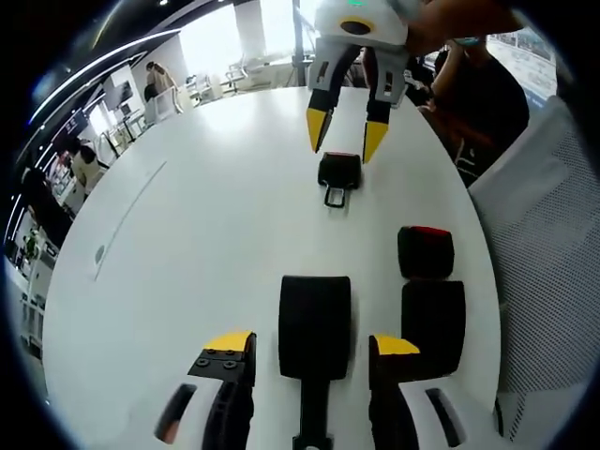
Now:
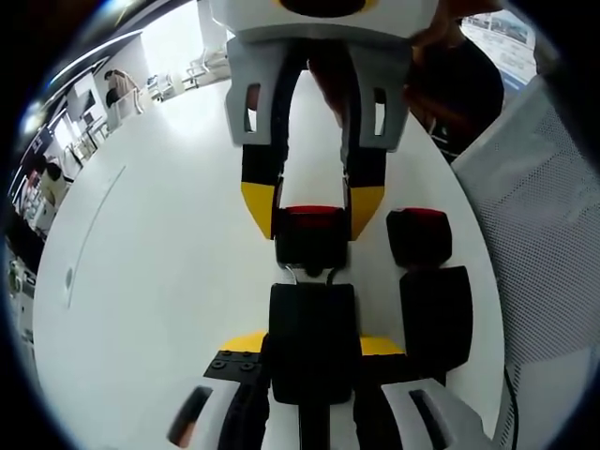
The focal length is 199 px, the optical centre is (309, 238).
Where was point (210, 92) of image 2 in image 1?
[248, 99]
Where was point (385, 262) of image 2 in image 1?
[392, 271]
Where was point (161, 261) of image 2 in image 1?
[193, 248]
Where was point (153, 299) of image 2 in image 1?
[180, 280]
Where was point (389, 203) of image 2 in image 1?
[402, 219]
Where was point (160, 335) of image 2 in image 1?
[182, 311]
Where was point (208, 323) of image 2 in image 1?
[228, 306]
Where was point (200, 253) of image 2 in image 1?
[230, 246]
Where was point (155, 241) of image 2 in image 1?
[189, 231]
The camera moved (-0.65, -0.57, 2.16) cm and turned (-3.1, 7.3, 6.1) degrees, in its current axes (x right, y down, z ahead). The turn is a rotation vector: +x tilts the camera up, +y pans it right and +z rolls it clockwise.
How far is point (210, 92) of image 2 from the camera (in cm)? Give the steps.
Match in image 1: (248, 99)
Lens distortion: too large to triangulate
Depth by eye ≈ 40.4 cm
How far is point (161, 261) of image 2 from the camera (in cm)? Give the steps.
Match in image 1: (193, 248)
Lens distortion: too large to triangulate
Depth by eye ≈ 14.5 cm
